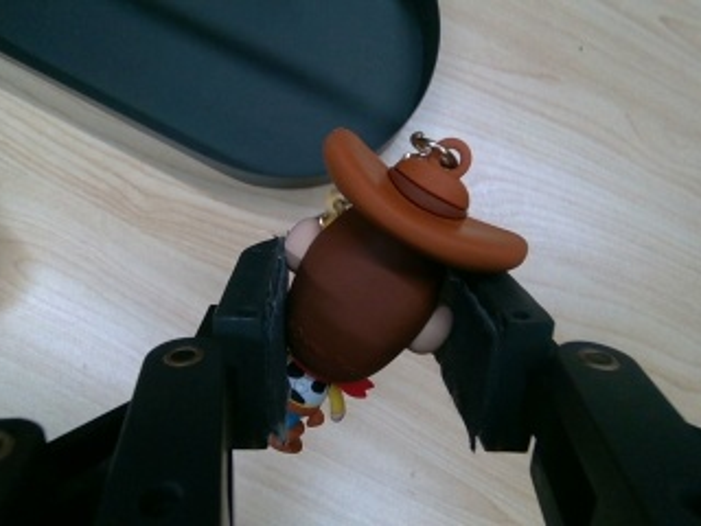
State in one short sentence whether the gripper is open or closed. The gripper is closed around a toy figure.
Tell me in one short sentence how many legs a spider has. A spider has eight legs.
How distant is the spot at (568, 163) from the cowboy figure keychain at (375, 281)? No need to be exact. 228 millimeters
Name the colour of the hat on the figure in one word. Brown
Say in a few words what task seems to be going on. Picking up a keychain figure
